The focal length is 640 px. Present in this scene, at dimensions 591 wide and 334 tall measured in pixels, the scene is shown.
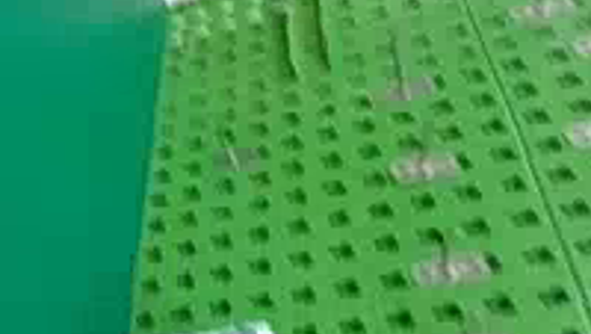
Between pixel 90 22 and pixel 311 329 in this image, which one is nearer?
pixel 311 329

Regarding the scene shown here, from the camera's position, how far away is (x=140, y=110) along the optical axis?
38.19 inches

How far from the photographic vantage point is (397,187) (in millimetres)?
807

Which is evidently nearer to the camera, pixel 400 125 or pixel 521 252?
pixel 521 252

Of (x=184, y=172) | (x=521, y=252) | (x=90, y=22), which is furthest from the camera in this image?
(x=184, y=172)

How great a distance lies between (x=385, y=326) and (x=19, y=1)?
52.8cm

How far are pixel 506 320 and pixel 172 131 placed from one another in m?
0.567

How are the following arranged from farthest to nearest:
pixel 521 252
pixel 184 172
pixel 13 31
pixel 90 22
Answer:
pixel 184 172 → pixel 90 22 → pixel 521 252 → pixel 13 31

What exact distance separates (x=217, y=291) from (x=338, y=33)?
483 millimetres

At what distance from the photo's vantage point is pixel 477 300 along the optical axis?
0.679 metres

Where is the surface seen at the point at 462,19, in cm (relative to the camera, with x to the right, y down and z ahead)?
(23.4, -21.0, 99.3)

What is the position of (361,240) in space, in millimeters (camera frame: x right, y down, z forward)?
(75, 88, 766)

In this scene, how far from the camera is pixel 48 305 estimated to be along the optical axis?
1.953 feet

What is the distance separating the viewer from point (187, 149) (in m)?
0.958

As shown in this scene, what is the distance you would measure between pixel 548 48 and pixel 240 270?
1.627ft

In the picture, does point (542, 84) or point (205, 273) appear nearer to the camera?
point (205, 273)

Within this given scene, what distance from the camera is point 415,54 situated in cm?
96.6

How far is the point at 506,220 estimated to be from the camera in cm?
73.9

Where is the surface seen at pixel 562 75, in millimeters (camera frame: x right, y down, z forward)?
(327, -110, 866)

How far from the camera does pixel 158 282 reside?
2.623 feet

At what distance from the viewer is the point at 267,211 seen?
2.792 feet

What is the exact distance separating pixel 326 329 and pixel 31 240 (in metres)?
0.327

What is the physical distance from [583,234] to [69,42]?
2.048 ft
